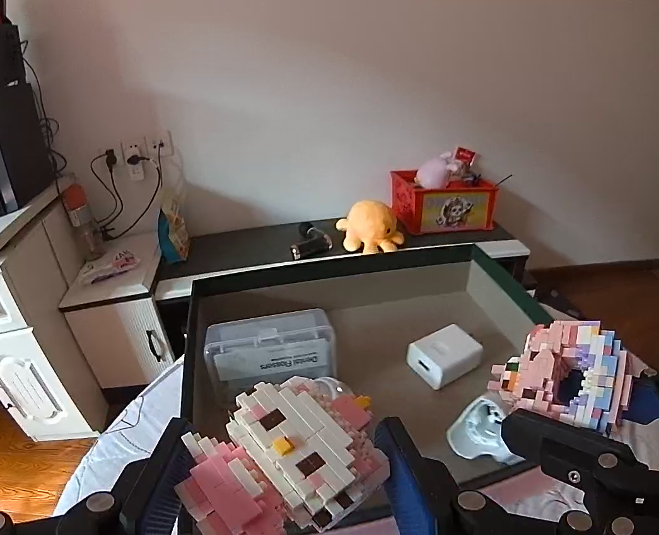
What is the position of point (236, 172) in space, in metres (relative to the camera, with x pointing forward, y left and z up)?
(1.252, 0.301, 0.325)

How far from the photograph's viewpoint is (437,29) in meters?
1.15

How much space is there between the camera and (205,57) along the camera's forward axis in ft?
3.45

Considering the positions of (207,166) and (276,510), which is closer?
(276,510)

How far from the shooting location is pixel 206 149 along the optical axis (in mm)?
1192

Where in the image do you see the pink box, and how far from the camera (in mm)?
(505, 289), 331 mm

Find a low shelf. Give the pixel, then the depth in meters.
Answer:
(265, 251), 1.178 meters

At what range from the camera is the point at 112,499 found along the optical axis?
2.46 inches

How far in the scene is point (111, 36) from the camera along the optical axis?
931mm

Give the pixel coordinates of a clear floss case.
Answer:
(268, 346)

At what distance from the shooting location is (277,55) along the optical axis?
1104 mm

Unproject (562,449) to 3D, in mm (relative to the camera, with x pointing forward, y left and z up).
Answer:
(103, -81, -57)

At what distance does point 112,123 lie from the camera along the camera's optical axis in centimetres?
106.6

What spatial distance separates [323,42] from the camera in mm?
1113

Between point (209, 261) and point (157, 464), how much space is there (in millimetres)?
1113

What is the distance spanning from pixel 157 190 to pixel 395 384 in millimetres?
1148

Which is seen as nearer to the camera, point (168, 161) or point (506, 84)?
point (168, 161)

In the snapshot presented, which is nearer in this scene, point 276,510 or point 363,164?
point 276,510

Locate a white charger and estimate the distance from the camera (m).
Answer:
(445, 355), 0.283 m

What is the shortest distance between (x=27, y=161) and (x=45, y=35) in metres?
0.47

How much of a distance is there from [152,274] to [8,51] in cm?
86.5
